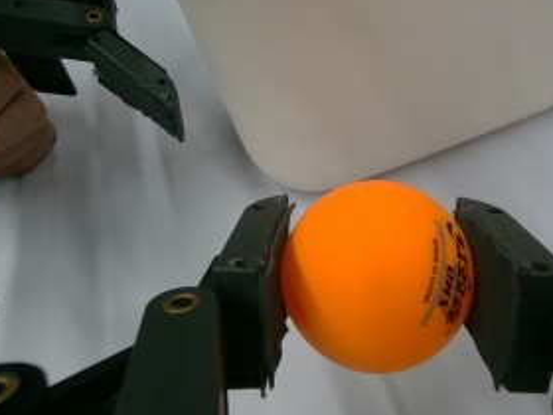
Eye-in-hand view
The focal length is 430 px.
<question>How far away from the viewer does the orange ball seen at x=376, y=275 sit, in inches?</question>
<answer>2.5 inches</answer>
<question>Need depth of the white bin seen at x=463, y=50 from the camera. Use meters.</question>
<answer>0.137 meters</answer>
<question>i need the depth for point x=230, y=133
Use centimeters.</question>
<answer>22.7 centimeters</answer>
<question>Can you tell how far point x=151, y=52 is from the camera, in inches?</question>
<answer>11.0 inches</answer>
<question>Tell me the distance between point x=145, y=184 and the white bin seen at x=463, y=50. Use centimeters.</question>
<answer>15.7 centimeters</answer>
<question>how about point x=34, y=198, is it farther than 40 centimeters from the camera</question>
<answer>No</answer>
